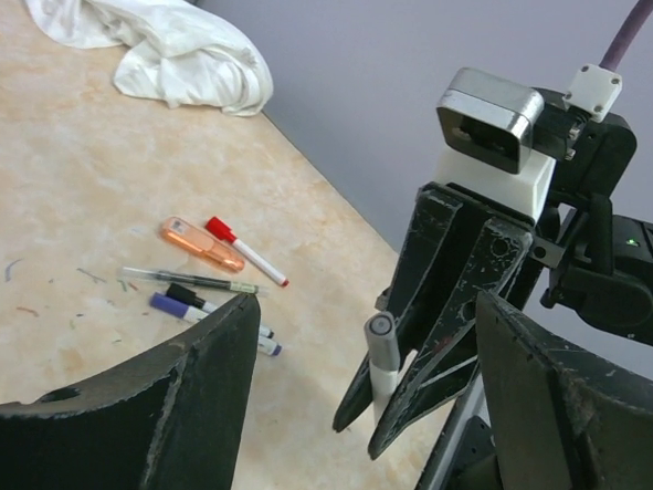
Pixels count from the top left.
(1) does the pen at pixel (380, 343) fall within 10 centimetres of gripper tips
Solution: Yes
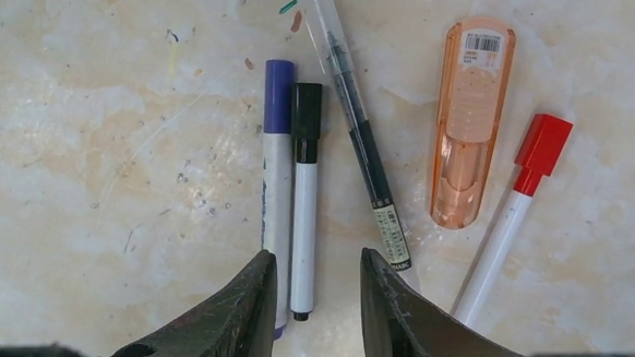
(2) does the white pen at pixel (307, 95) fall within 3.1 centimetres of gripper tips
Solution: No
